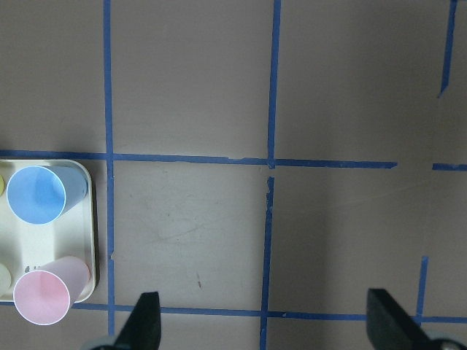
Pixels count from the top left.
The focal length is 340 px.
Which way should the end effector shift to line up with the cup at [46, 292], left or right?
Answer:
left
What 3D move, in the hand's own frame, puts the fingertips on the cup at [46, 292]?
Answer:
Left 281 mm, down 140 mm and forward 298 mm
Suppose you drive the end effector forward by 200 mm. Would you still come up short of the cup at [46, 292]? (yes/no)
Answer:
Yes
